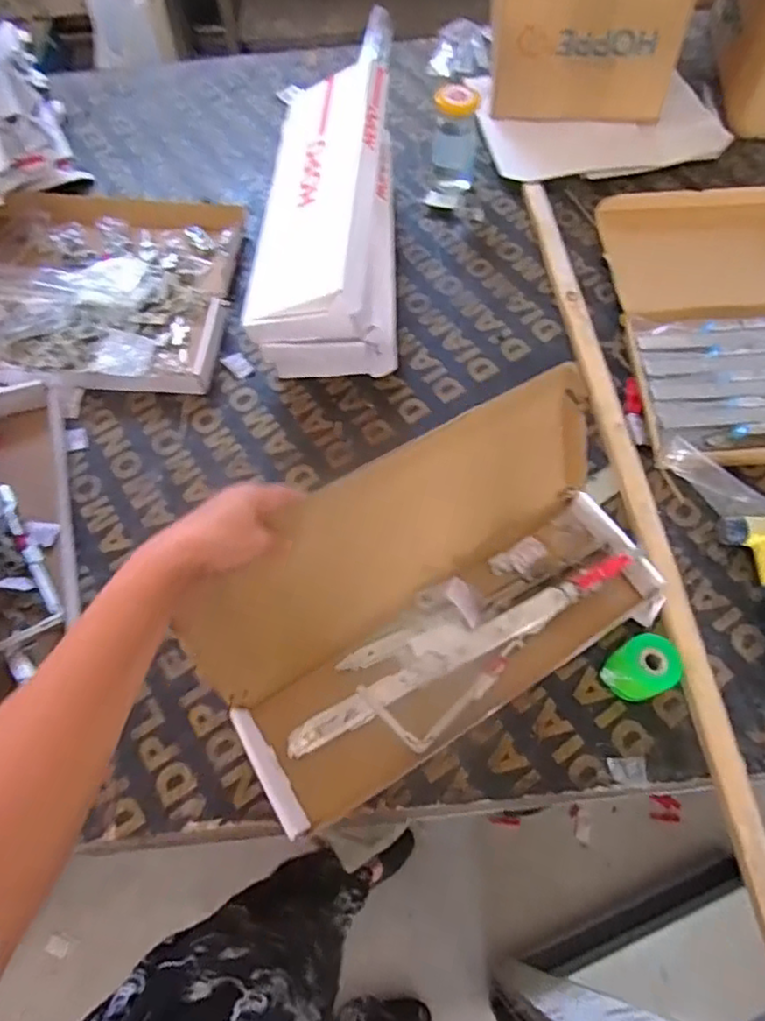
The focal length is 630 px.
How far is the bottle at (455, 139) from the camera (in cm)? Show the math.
Edges: (458, 83), (448, 211)
True span ≈ 17.9 cm
Apparent span = √((458 - 448)² + (211 - 83)²) = 128 px
Distance from the camera = focal length · true span / apparent span = 630 · 17.9 / 128 = 88.1 cm
